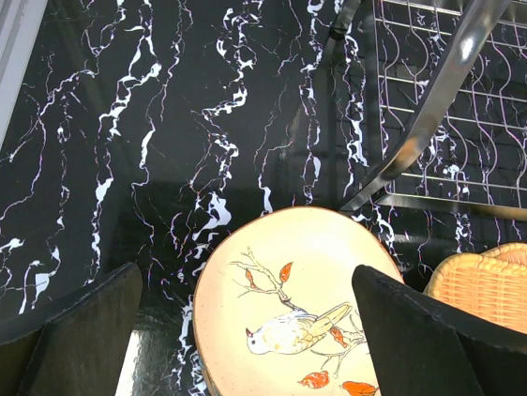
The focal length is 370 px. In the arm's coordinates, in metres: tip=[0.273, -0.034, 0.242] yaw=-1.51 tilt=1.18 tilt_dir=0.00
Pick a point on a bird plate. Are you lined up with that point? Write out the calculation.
Bird plate: at (281, 340)
Spot straight below the gripper: (220, 312)
Error right in the picture ≈ 0.057 m
Error up in the picture ≈ -0.022 m
Picture right, in the arm's axes = (cos(yaw), sin(yaw)) = (cos(-1.51), sin(-1.51)) = (0.061, -0.998)
Picture up, in the arm's axes = (-sin(yaw), cos(yaw)) = (0.998, 0.061)
Move = error right × picture right + error up × picture up = 0.057 × (0.061, -0.998) + (-0.022) × (0.998, 0.061) = (-0.018, -0.058) m
New position = tip + move = (0.273, -0.034) + (-0.018, -0.058) = (0.255, -0.092) m
Distance to move = √((-0.018)² + (-0.058)²) = 0.061 m
Lined up (within 0.02 m)? 0.061 ≥ 0.02, so no
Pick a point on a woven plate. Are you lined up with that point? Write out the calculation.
Woven plate: at (510, 295)
Spot straight below the gripper: (220, 312)
Error right in the picture ≈ 0.317 m
Error up in the picture ≈ 0.026 m
Picture right, in the arm's axes = (cos(yaw), sin(yaw)) = (cos(-1.51), sin(-1.51)) = (0.061, -0.998)
Picture up, in the arm's axes = (-sin(yaw), cos(yaw)) = (0.998, 0.061)
Move = error right × picture right + error up × picture up = 0.317 × (0.061, -0.998) + 0.026 × (0.998, 0.061) = (0.045, -0.315) m
New position = tip + move = (0.273, -0.034) + (0.045, -0.315) = (0.318, -0.349) m
Distance to move = √(0.045² + (-0.315)²) = 0.318 m
Lined up (within 0.02 m)? 0.318 ≥ 0.02, so no
